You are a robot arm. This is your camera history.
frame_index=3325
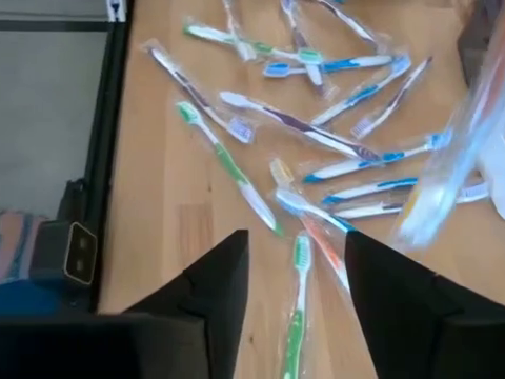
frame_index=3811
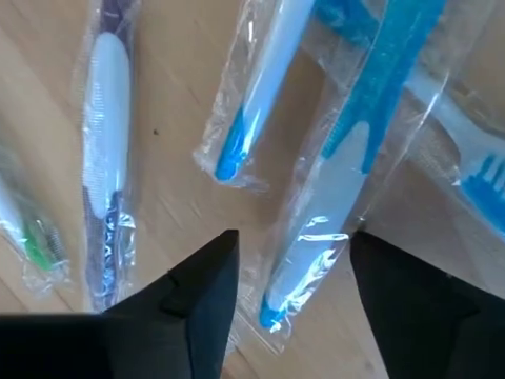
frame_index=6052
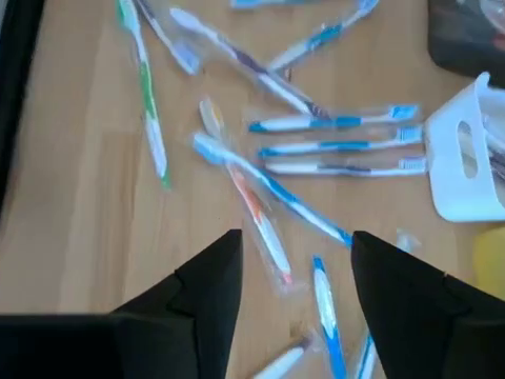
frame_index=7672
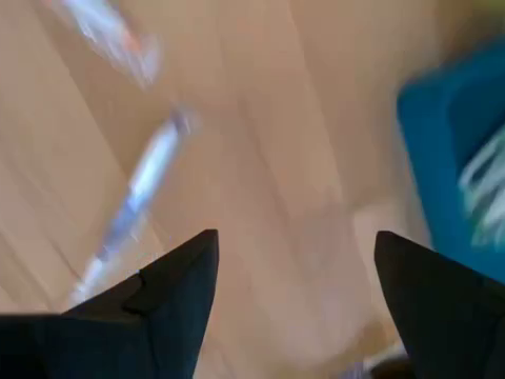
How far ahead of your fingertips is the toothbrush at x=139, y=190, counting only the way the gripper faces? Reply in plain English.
The along-axis distance from the fingertips to the toothbrush at x=139, y=190 works out to 0.118 metres.
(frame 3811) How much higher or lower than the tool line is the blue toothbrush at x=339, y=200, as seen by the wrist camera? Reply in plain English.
In the end effector's frame, the blue toothbrush at x=339, y=200's up/down displacement from the approach line is 0.020 metres up.
